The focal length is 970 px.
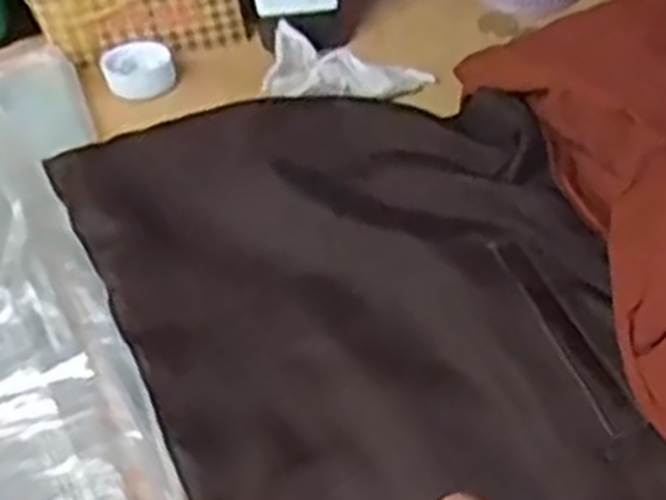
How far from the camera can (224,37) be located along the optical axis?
2.276ft

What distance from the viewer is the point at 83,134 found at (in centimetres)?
63.2

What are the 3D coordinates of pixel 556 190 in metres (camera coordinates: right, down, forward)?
(0.130, -0.035, 0.559)

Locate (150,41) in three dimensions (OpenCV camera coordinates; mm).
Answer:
(-111, -131, 683)

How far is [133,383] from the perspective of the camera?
1.679ft

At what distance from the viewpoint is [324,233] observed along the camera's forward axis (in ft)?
1.858

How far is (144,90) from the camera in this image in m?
0.675

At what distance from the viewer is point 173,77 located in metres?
0.683

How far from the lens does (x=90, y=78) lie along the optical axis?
682mm

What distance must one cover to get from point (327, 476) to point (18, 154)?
27.8 cm

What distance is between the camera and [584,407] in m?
0.471

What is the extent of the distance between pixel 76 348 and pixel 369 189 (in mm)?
179

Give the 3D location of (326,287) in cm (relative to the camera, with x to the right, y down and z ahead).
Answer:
(-0.2, 2.1, 54.9)

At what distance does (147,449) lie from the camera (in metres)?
0.485

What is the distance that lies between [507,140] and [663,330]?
0.522ft

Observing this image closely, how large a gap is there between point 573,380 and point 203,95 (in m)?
0.324

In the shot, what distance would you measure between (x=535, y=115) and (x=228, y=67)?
0.218 meters

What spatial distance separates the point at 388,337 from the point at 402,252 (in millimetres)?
55
